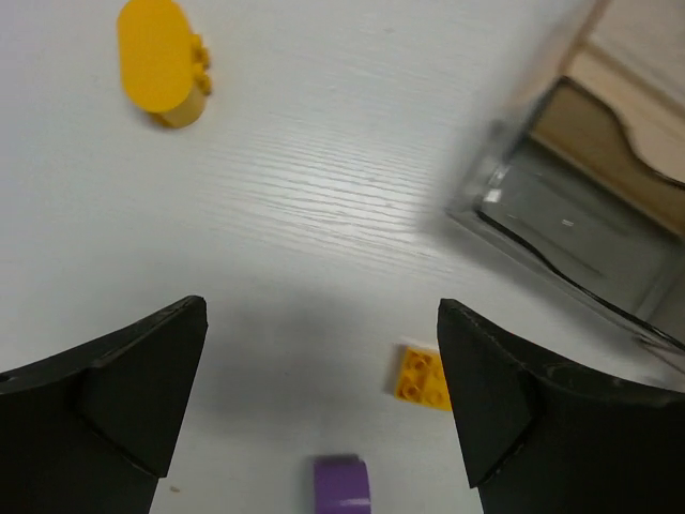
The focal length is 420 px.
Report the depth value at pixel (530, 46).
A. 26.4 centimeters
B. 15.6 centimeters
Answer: A
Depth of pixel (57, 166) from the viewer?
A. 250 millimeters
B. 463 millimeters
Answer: A
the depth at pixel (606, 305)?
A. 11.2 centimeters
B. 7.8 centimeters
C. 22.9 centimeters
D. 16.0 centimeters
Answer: C
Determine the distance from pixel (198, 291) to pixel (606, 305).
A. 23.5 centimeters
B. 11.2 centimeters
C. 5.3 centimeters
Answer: A
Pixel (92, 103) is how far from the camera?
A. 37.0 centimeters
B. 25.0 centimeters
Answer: B
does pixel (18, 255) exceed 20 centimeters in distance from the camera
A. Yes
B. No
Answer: A
